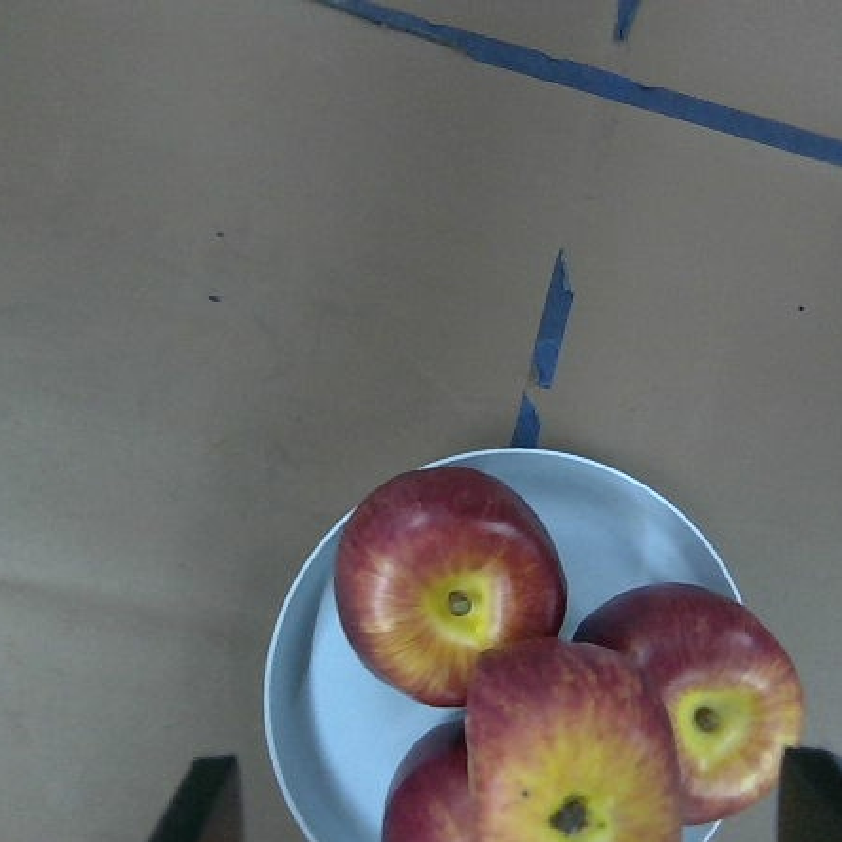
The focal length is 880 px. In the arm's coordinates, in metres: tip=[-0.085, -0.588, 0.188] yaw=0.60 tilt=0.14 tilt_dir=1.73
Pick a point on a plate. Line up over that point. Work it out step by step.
Plate: at (342, 729)
Going straight down, the gripper lands at: (474, 693)
Gap right in the image ≈ -0.041 m
Gap up in the image ≈ -0.039 m
Image right, in the arm's axes = (cos(yaw), sin(yaw)) = (cos(0.60), sin(0.60)) = (0.825, 0.565)
Image up, in the arm's axes = (-sin(yaw), cos(yaw)) = (-0.565, 0.825)
Move = gap right × image right + gap up × image up = -0.041 × (0.825, 0.565) + (-0.039) × (-0.565, 0.825) = (-0.012, -0.055) m
New position = tip + move = (-0.085, -0.588) + (-0.012, -0.055) = (-0.097, -0.643) m
Distance to move = √((-0.012)² + (-0.055)²) = 0.056 m
Lined up before moving (within 0.02 m)? 0.056 ≥ 0.02, so no
